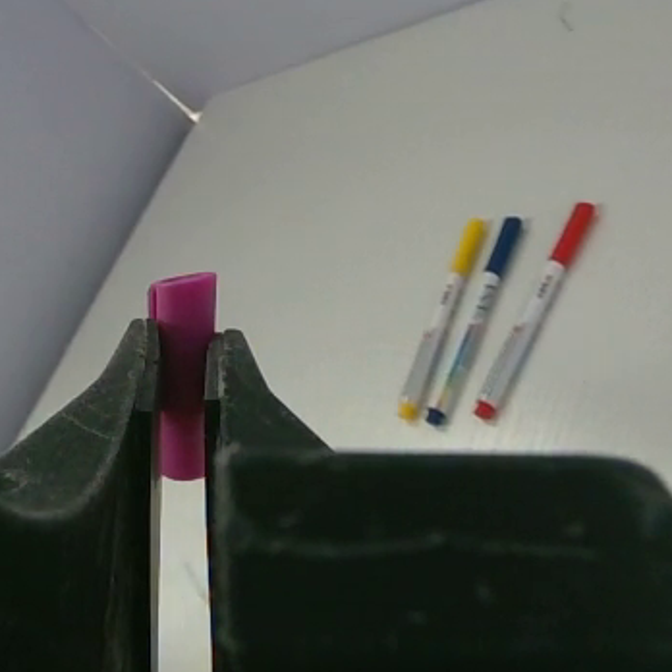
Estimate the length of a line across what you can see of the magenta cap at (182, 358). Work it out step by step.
Real size ≈ 3.8 cm
Opposite edges: (182, 277), (182, 479)
Apparent size = 479 − 277 = 202 px
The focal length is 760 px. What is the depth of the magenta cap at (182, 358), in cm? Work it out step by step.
Depth = focal length × real size / apparent size = 760 × 3.8 / 202 = 14.3 cm
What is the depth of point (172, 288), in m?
0.143
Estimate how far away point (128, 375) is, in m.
0.115
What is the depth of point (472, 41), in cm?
63.3
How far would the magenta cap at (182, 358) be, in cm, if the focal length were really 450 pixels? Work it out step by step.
Depth = focal length × real size / apparent size = 450 × 3.8 / 202 = 8.5 cm
